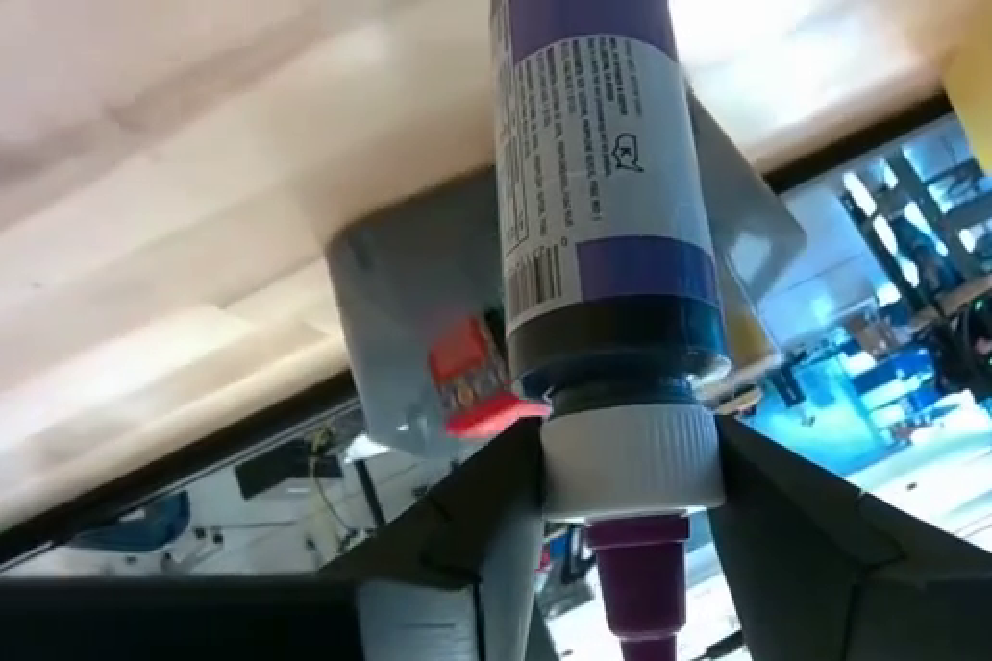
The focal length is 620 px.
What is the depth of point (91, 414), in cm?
29.5
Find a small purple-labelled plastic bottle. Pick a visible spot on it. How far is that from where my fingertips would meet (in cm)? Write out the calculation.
Where the fingertips would meet: at (641, 452), depth ≈ 10.9 cm
Small purple-labelled plastic bottle: at (600, 212), depth ≈ 9.0 cm
Forward = object depth − fingertip depth = 9.0 − 10.9 = -1.9 cm
Right of the fingertips ≈ -0.8 cm
Down from the fingertips ≈ -3.8 cm
Straight-line distance = √(forward² + right² + down²) = √((-1.9)² + (-0.8)² + (-3.8)²) = 4.3 cm
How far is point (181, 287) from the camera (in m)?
0.238
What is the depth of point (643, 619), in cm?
8.5
